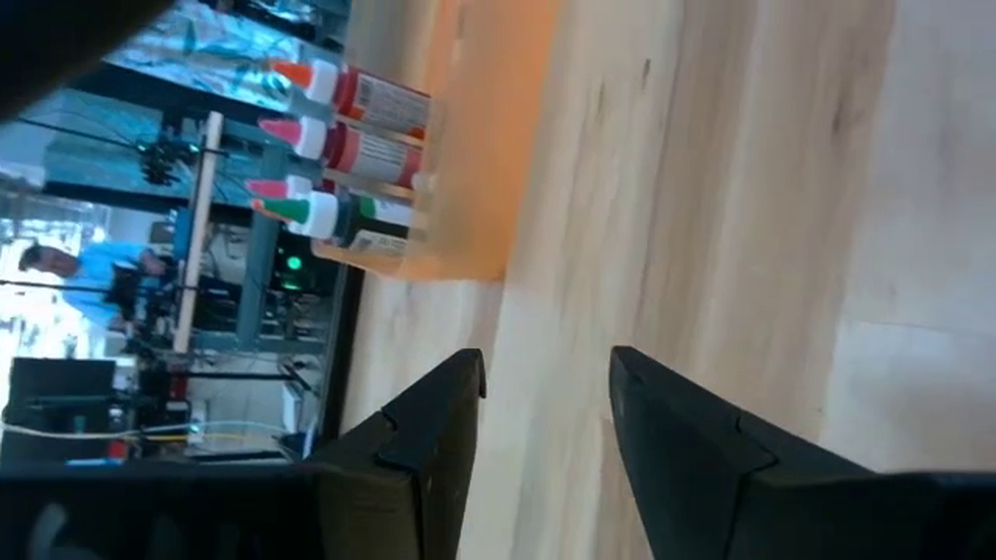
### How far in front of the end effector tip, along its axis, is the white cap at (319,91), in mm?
266 mm

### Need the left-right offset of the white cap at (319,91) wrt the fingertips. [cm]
13.4 cm left

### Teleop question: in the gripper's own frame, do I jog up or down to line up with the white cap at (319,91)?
up

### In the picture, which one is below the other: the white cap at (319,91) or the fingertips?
the fingertips

